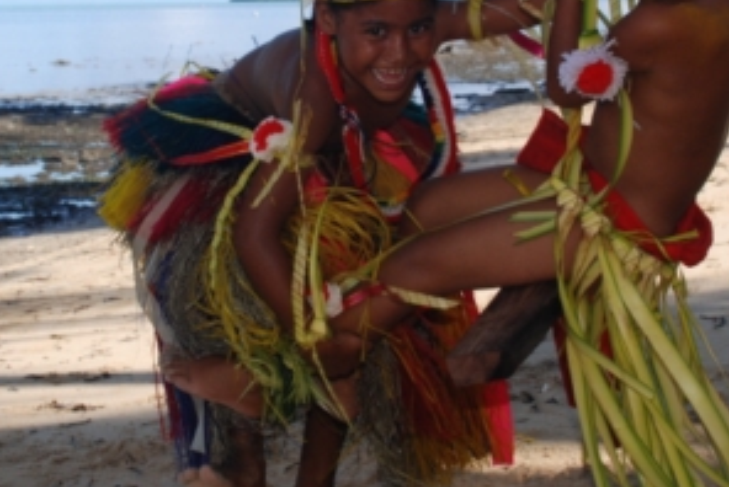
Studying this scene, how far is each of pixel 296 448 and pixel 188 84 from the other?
1279 millimetres

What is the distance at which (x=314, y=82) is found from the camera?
3457 mm

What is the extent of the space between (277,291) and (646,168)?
93cm

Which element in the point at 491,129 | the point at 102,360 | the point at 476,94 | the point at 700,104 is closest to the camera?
the point at 700,104

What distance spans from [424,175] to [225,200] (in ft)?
1.73

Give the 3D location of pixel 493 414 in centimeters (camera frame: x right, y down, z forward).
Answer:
(33, 44, 382)

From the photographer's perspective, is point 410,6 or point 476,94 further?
point 476,94

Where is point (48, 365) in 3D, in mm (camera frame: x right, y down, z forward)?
(-1339, 515, 6123)

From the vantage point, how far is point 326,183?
359 centimetres

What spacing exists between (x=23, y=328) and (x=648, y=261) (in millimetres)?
4763

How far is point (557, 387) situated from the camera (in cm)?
483

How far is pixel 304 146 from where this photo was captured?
3466mm

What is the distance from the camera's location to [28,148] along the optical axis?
62.9 ft

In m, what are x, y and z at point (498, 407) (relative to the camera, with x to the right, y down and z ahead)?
(0.35, 0.42, 3.82)

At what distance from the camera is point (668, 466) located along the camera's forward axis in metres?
3.13

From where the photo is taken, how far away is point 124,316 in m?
7.26

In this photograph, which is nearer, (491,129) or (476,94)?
(491,129)

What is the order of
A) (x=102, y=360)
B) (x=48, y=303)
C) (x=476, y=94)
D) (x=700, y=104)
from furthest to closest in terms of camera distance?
(x=476, y=94), (x=48, y=303), (x=102, y=360), (x=700, y=104)

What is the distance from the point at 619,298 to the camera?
3.09 m

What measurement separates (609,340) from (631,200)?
0.34m

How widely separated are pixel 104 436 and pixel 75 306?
313 centimetres

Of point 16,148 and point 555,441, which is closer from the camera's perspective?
point 555,441

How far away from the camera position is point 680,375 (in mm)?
3020
